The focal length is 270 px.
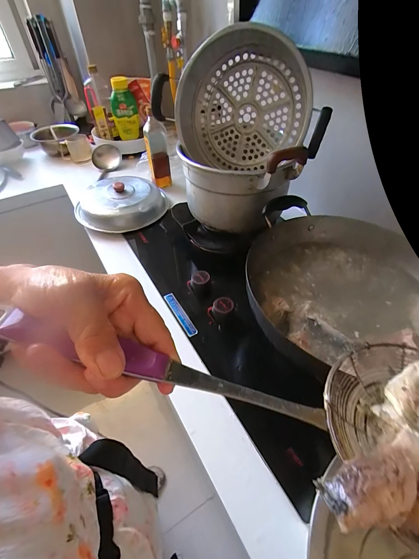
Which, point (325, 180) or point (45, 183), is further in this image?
point (45, 183)

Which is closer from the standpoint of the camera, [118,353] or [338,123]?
[118,353]

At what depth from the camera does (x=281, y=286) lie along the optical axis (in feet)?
1.529

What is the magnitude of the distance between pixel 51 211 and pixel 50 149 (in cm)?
30.2

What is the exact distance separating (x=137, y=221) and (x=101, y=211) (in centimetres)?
10.2

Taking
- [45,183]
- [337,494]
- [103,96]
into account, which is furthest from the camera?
[103,96]

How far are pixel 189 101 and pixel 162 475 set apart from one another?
125.4cm

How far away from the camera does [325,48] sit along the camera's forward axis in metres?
0.545

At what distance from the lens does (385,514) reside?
0.532 ft

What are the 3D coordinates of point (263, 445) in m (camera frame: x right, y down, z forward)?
(0.083, 0.255, 0.417)

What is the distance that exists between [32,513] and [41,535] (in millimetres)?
14

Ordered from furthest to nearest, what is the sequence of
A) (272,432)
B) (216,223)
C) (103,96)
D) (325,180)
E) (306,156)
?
(103,96)
(325,180)
(216,223)
(306,156)
(272,432)

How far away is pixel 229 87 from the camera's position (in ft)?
2.029

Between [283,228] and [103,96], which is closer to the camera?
[283,228]

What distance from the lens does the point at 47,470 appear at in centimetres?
19.4

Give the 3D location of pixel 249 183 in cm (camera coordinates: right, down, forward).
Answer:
(8.1, -19.2, 54.2)

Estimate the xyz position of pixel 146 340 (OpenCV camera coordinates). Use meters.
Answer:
(-0.046, 0.044, 0.197)

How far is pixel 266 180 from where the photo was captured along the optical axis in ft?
1.654

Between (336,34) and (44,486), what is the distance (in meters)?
0.783

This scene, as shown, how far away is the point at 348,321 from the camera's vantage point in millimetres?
416

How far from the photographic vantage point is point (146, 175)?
39.67 inches

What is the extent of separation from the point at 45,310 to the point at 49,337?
17mm

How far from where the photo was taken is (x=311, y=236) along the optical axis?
0.539 meters
